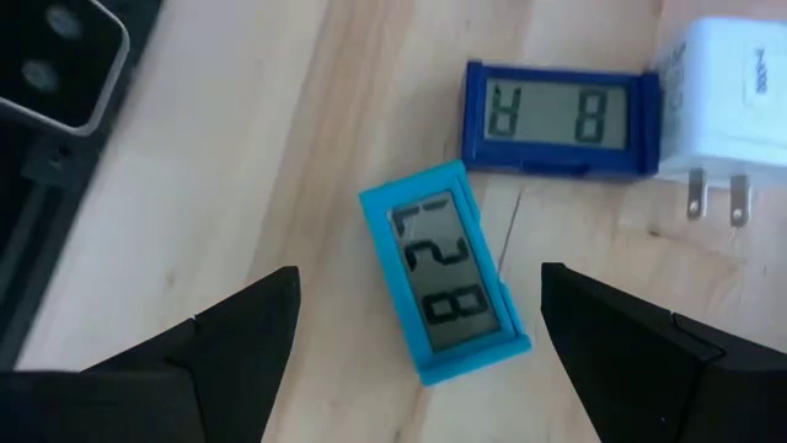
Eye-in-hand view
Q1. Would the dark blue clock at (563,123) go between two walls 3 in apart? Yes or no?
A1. yes

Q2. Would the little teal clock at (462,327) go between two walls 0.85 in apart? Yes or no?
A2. no

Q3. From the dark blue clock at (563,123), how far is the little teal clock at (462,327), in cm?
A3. roughly 7.4 cm

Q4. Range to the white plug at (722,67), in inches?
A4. roughly 4.6 in

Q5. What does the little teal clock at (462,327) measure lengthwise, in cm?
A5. roughly 6.1 cm

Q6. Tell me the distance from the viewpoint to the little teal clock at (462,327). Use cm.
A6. roughly 12.1 cm

